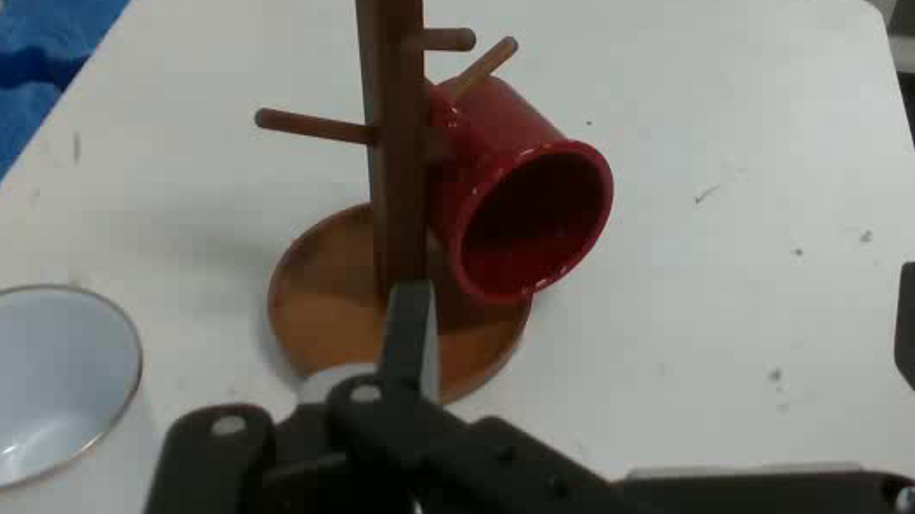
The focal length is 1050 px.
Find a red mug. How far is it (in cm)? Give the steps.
Pixel: (521, 191)
Edges: (520, 96), (520, 299)
Apparent size = 299 - 96 = 203 px
True size: about 10.9 cm
Distance from the camera = focal length * true size / apparent size = 1050 * 10.9 / 203 = 56.4 cm
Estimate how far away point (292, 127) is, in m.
0.470
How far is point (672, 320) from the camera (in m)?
0.609
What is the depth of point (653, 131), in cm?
73.4
